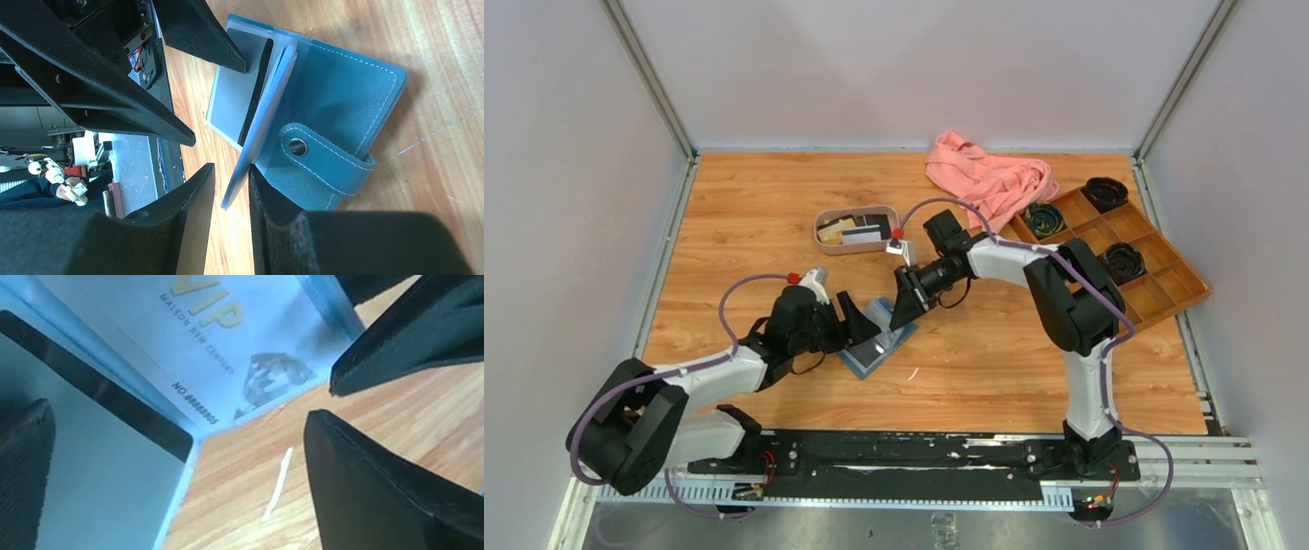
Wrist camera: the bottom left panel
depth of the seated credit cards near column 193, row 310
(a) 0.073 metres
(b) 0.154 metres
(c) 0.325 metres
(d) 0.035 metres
b
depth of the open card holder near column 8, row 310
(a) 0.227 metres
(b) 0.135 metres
b
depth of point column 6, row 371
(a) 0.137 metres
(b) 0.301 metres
a
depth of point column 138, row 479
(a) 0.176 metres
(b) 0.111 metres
a
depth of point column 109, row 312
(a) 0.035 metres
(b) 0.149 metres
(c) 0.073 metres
b
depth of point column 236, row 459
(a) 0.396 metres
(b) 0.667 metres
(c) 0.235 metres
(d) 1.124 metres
c
